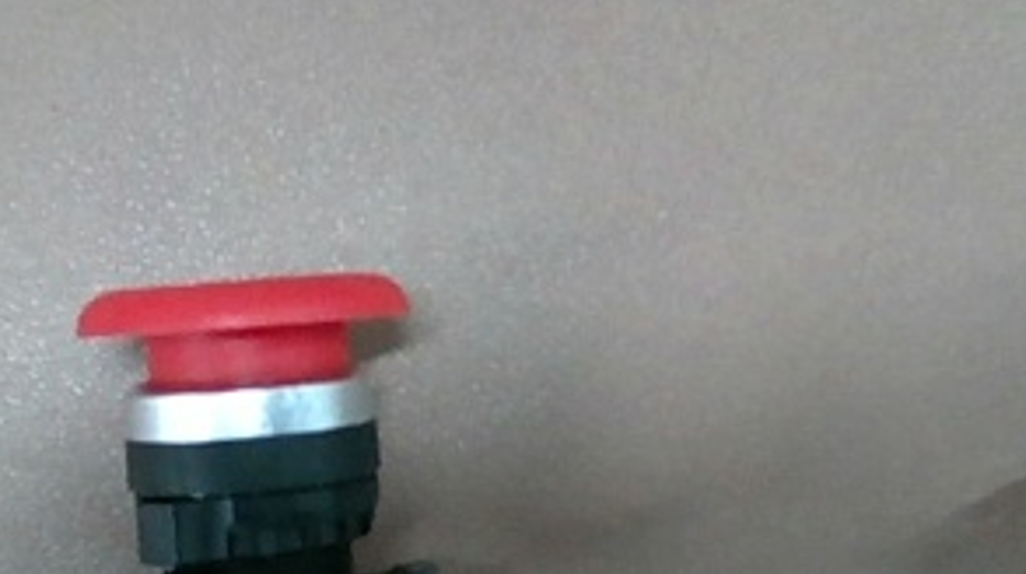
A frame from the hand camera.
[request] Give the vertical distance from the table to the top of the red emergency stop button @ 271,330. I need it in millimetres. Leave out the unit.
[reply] 31
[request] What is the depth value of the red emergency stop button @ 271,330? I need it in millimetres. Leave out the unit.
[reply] 155
